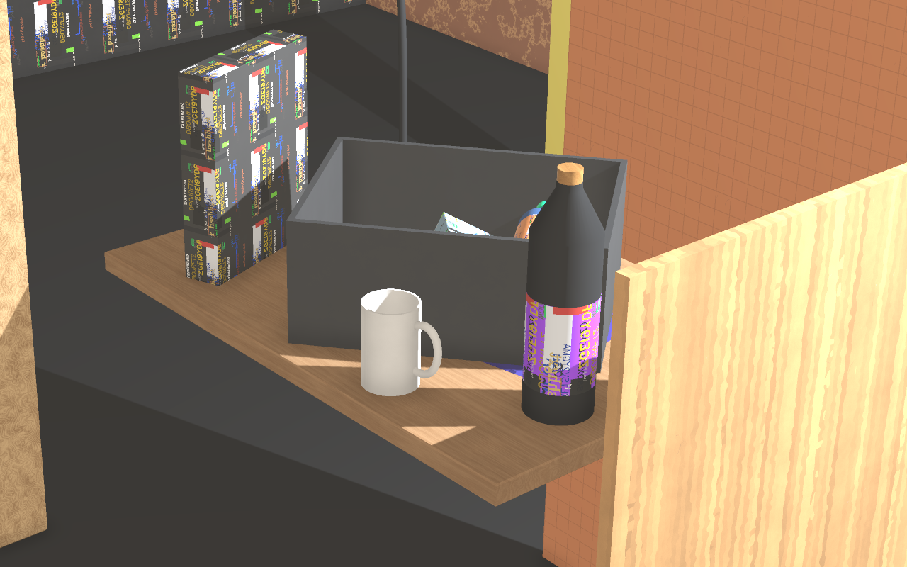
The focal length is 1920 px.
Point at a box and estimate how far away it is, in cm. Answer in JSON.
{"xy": [242, 153], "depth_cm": 257.2}
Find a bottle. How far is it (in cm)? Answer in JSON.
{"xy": [562, 305], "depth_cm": 220.5}
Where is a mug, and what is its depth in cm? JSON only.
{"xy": [394, 342], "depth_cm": 229.7}
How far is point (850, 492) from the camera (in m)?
2.300
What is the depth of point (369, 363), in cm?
232.0
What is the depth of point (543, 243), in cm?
218.4
